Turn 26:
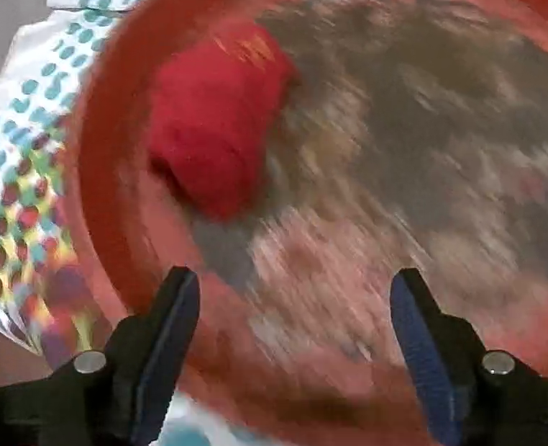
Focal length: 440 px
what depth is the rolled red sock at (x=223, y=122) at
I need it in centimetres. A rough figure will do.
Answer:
17
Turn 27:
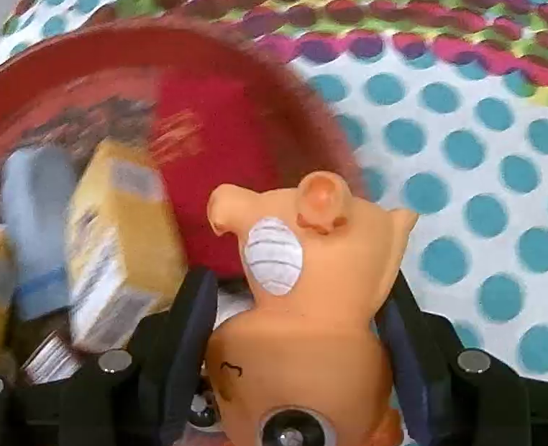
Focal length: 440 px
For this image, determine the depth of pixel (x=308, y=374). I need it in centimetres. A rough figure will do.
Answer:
9
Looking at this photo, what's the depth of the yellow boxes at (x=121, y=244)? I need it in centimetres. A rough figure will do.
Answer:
16
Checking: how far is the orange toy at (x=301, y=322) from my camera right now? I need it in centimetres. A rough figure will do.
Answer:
10
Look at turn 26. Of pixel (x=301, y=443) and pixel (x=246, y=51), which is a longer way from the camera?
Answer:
pixel (x=246, y=51)
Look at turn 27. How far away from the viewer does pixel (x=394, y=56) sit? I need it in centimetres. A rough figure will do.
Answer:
26
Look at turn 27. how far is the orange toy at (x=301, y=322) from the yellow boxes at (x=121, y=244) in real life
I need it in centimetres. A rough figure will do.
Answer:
9
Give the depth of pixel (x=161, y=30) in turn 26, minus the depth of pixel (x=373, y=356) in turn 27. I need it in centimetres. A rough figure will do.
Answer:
15
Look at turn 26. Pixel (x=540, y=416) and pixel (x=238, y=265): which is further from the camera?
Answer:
pixel (x=238, y=265)
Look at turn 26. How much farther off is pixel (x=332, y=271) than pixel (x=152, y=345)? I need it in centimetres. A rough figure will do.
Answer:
10
